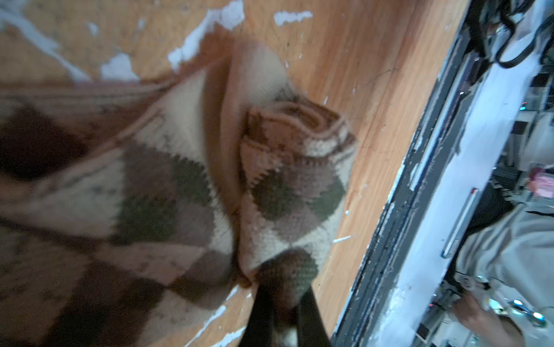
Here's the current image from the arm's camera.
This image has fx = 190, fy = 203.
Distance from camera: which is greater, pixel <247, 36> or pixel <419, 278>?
pixel <419, 278>
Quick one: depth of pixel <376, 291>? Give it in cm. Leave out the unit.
23.3
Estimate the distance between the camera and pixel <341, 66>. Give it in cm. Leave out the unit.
9.9
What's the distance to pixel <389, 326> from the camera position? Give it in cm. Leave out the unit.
33.3
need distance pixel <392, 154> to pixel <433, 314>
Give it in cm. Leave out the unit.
71.2
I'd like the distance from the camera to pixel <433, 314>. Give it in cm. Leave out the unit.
58.8
